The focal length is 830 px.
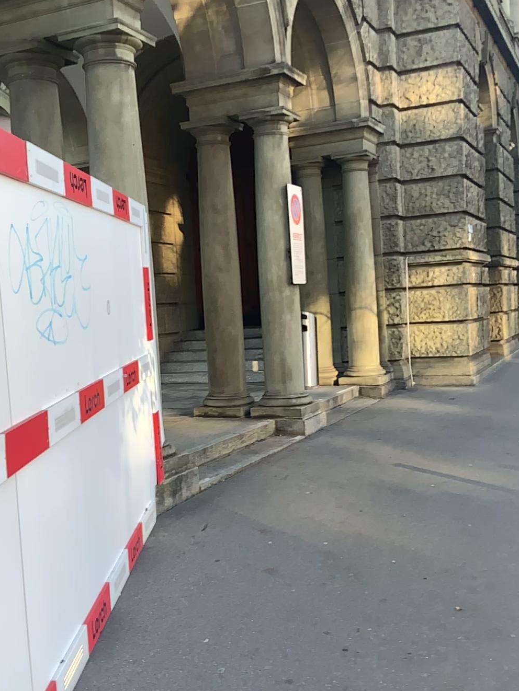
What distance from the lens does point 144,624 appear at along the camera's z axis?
152 inches

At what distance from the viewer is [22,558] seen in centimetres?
278

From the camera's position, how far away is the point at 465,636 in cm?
359

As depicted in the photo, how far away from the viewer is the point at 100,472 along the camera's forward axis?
158 inches

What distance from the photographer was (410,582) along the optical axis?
4.24 metres

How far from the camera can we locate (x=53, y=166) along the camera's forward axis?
134 inches

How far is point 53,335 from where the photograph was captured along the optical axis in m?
3.30

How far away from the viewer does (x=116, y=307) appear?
438 cm

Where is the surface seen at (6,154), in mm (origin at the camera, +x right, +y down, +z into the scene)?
(-858, -647, 2815)

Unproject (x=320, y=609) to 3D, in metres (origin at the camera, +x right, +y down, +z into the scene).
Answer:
(0.29, 1.26, 3.95)

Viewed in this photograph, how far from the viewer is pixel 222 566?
462 cm

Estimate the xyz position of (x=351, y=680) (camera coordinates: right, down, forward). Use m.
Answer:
(0.36, 1.31, 3.24)
